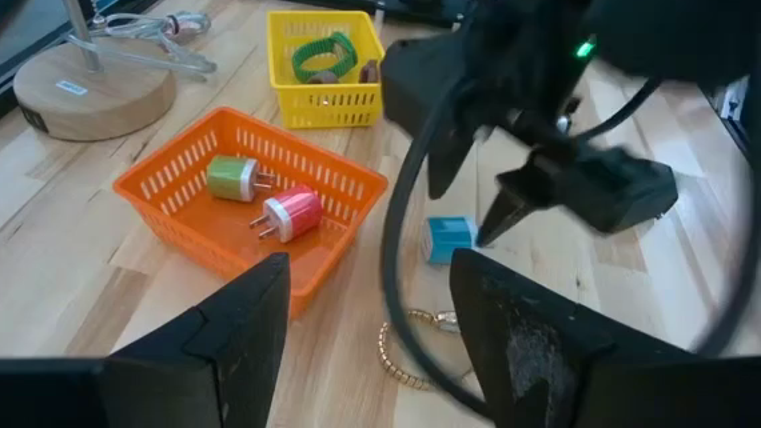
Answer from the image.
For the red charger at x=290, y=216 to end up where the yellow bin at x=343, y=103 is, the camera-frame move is 1.6in to the right, 3.9in up and 3.7in forward.
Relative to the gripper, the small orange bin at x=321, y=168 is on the left.
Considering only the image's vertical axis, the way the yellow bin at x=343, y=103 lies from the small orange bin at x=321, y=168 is up.
